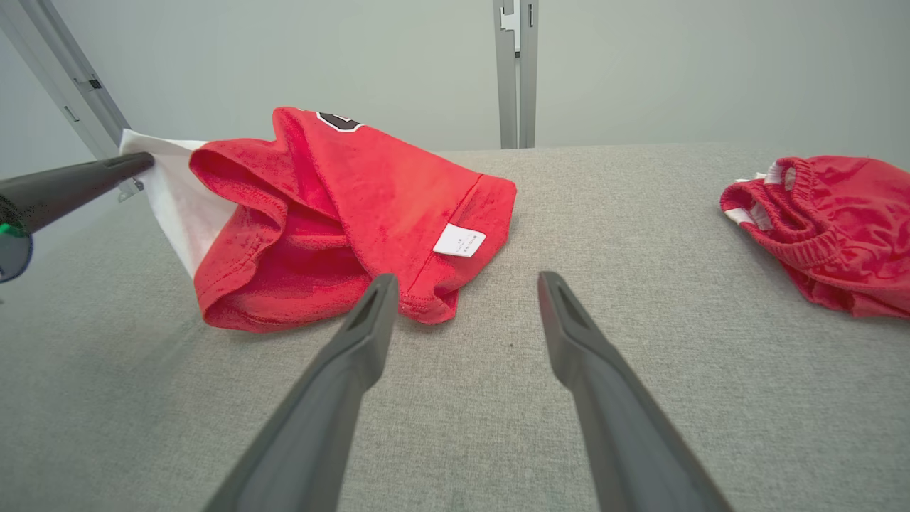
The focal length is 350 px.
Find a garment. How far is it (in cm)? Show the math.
Location: (341, 207)
Edges: (160, 225), (513, 208)
Span in the image = sqrt((513 - 160)^2 + (225 - 208)^2) = 353 px
Physical span ≈ 25.4 cm
Distance from the camera = focal length * physical span / span in the image = 350 * 25.4 / 353 = 25.2 cm
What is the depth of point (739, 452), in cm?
17.0
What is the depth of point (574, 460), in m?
0.178
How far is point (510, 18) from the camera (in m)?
0.624
